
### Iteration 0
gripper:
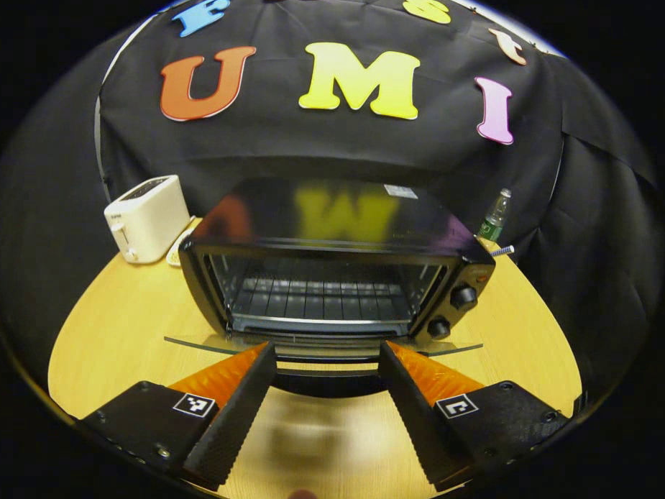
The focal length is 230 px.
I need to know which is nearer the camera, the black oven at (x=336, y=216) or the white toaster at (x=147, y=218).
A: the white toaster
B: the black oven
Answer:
B

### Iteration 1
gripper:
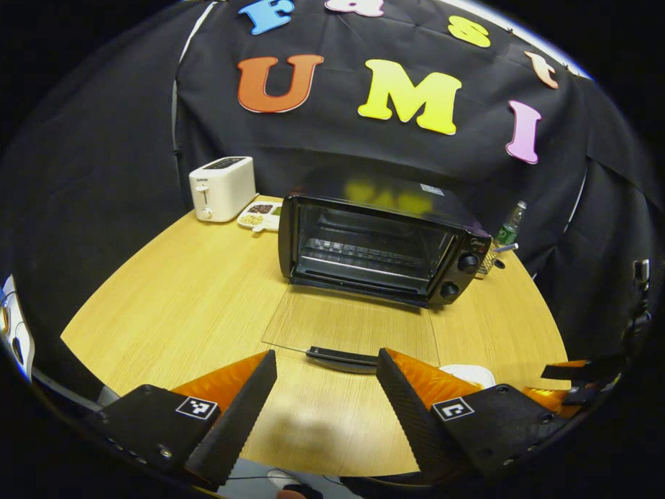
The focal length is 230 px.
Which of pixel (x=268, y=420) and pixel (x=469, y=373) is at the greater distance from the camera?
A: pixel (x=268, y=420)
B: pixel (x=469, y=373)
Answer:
B
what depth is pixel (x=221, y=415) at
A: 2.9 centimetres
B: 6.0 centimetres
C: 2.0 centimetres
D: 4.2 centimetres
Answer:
B
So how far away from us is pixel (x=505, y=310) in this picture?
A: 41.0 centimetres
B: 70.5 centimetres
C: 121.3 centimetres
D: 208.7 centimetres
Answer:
A
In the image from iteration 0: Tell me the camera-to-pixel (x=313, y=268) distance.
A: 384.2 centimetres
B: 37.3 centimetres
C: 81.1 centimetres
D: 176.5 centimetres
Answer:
B
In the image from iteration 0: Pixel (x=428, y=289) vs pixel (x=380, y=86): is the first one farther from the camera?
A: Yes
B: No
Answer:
B

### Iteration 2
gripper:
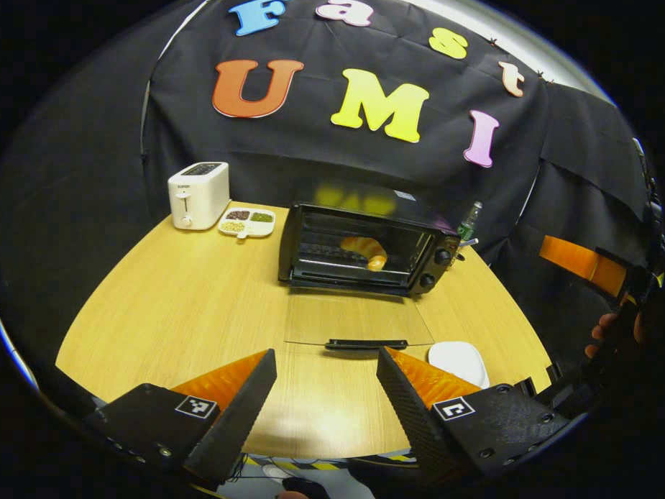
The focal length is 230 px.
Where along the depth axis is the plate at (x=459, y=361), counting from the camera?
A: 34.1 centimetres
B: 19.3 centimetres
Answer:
A
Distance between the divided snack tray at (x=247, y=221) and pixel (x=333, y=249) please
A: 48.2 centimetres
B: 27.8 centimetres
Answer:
B
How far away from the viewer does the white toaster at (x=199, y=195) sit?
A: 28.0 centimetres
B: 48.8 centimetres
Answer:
B

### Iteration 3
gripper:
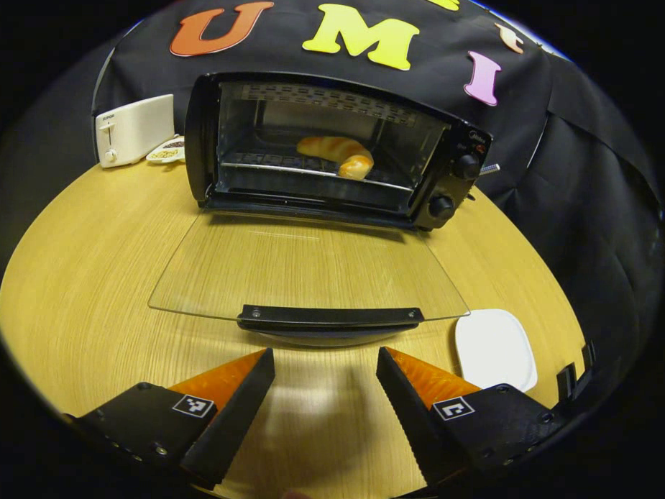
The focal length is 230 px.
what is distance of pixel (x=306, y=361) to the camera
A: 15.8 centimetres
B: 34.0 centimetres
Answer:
A
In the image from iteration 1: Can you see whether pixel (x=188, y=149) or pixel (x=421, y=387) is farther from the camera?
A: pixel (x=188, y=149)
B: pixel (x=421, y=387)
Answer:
A
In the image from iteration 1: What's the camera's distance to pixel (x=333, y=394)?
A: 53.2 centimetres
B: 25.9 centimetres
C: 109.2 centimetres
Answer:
B
